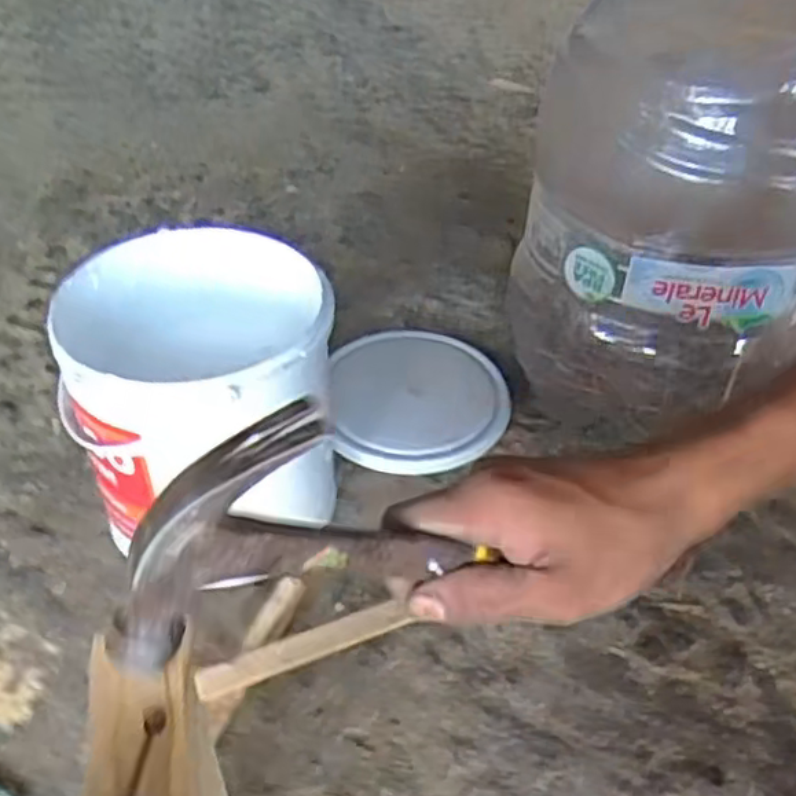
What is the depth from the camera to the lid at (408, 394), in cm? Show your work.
Edges: (328, 404), (511, 404)
Real span across the line of sight ≈ 16.1 cm
Span in pixels = 511 − 328 = 183 px
Focal length ≈ 850 px
Distance from the camera = focal length × real span / span in pixels = 850 × 16.1 / 183 = 74.8 cm
